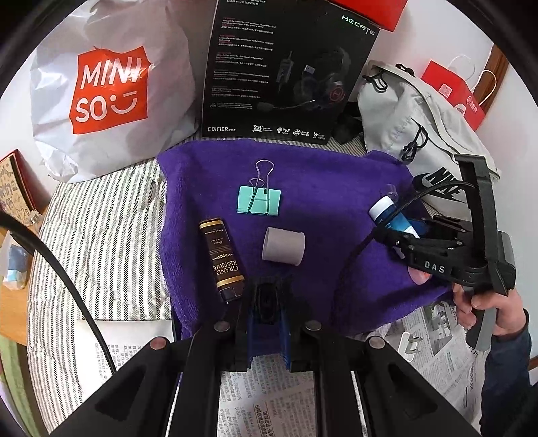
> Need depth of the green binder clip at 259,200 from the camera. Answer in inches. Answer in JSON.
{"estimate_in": 7.9}
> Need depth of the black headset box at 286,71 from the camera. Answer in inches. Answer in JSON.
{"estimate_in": 7.9}
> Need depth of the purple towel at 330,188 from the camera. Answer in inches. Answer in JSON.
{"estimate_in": 9.9}
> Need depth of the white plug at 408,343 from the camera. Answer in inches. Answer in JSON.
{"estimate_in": 6.5}
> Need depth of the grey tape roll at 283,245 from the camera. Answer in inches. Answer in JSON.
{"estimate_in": 6.5}
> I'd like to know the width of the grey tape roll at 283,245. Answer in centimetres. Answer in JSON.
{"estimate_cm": 3.4}
